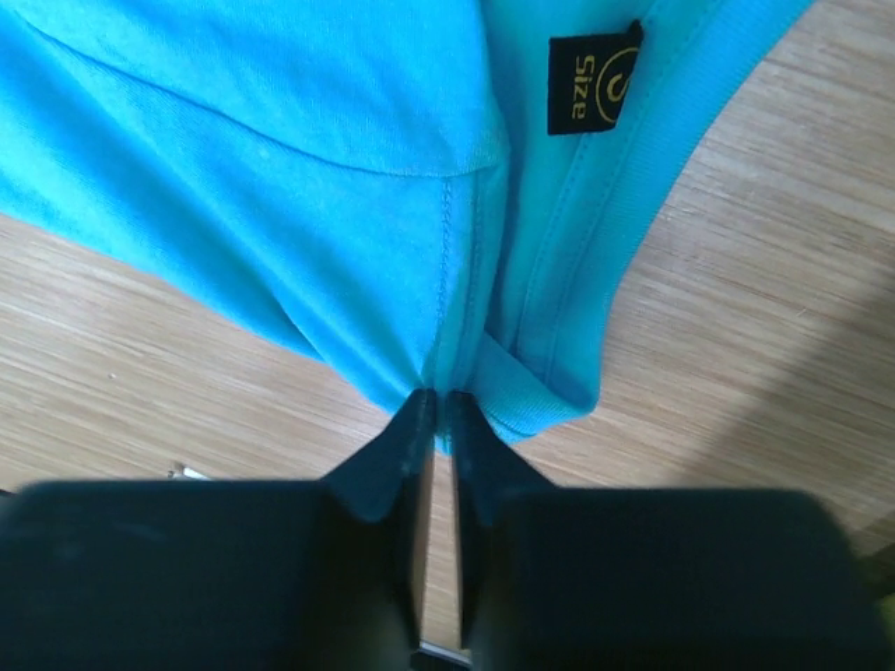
To bring the turquoise cloth at [340, 171] to the small dark label, should the robot move it toward the left or the right side of the image? Answer in JSON.
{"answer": "right"}
The direction from the turquoise cloth at [340, 171] to the small dark label in the image: down or up? Answer in JSON.
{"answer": "up"}
Would you say the small dark label is wider than 0.033 meters? Answer in JSON.
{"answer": false}
